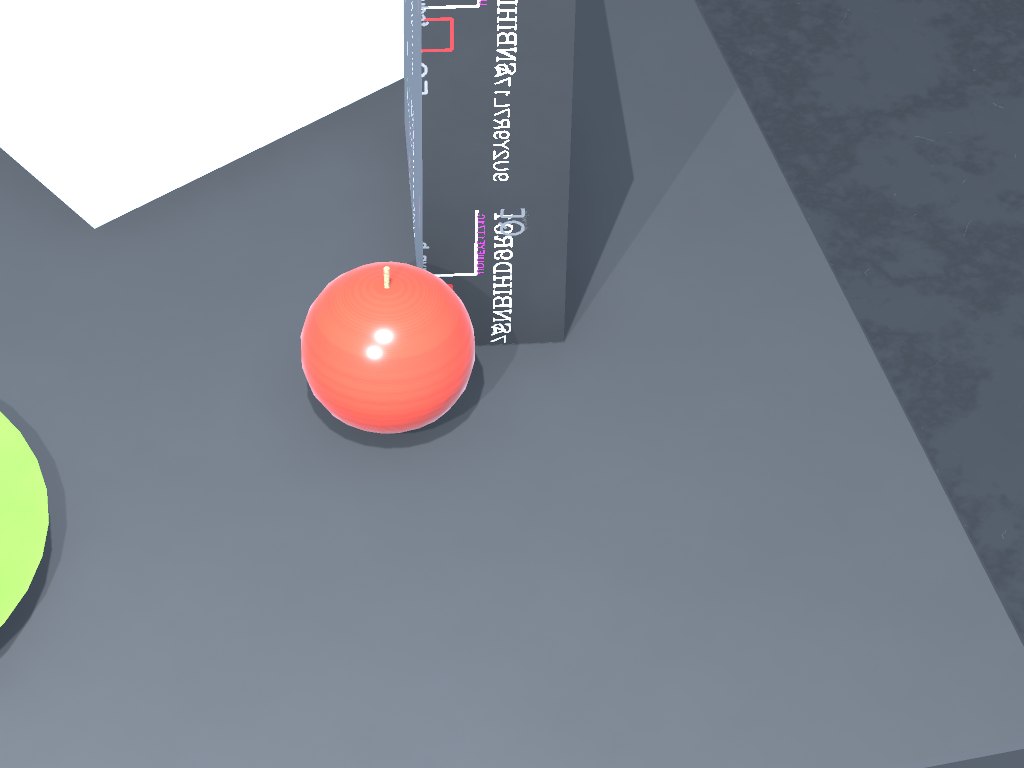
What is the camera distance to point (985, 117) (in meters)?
2.90

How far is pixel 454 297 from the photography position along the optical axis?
131.6cm

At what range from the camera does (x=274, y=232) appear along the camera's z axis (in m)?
1.44

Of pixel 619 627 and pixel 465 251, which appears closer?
pixel 619 627

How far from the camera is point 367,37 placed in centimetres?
149.2

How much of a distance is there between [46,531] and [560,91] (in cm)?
27.9

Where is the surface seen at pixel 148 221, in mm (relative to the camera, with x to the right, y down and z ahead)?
(-170, -76, 1441)

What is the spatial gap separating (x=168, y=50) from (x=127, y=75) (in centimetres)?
2.3

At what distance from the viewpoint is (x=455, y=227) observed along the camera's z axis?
1.33 m

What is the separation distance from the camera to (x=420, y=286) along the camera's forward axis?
130.6 centimetres

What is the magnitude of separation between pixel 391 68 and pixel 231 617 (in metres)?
0.36

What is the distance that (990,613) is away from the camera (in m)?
1.26

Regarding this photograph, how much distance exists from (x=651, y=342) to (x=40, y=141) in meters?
0.30

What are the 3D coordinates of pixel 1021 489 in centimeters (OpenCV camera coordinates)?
(41.7, 8.6, 253.0)

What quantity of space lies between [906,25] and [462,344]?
177.7 centimetres

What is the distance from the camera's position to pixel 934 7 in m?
3.03

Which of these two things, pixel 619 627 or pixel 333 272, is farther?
pixel 333 272

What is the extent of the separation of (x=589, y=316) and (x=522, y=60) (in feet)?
0.53

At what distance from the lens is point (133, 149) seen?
142.5 cm

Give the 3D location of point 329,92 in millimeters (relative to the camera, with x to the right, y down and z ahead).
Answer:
(-88, -141, 1495)
